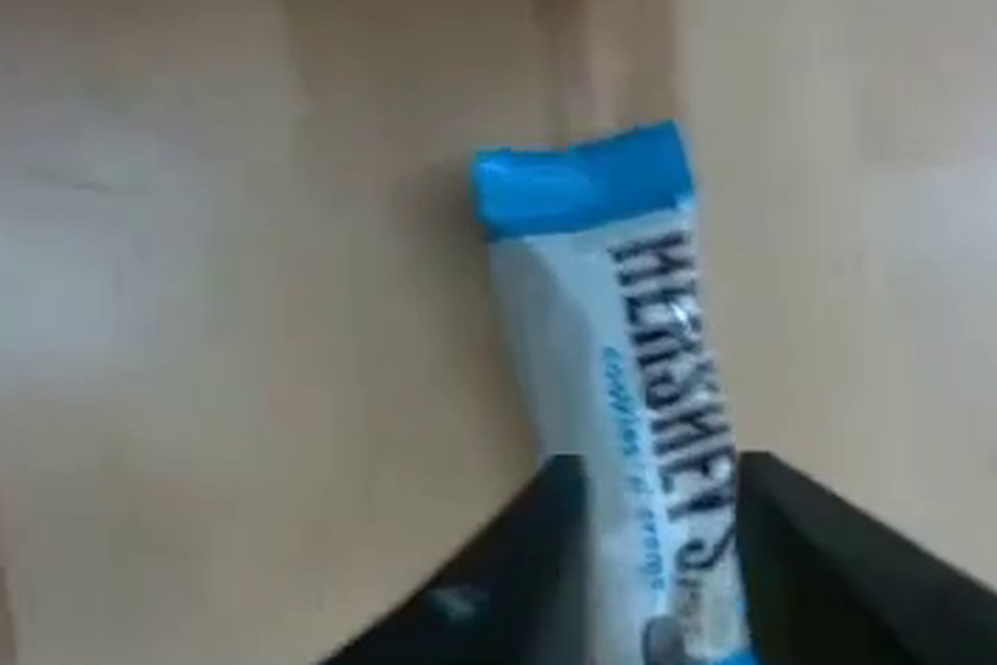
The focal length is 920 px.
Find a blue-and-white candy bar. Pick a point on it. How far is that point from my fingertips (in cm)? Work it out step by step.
Where the fingertips would meet: pixel (685, 505), depth ≈ 10.9 cm
Blue-and-white candy bar: pixel (630, 411), depth ≈ 13.0 cm
Forward = object depth - fingertip depth = 13.0 - 10.9 = 2.1 cm
Right of the fingertips ≈ -0.6 cm
Down from the fingertips ≈ -1.0 cm
Total distance = sqrt(forward^2 + right^2 + down^2) = sqrt(2.1^2 + (-0.6)^2 + (-1.0)^2) = 2.4 cm
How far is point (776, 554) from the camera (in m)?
0.089
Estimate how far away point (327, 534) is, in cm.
12.9
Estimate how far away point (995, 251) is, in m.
0.161
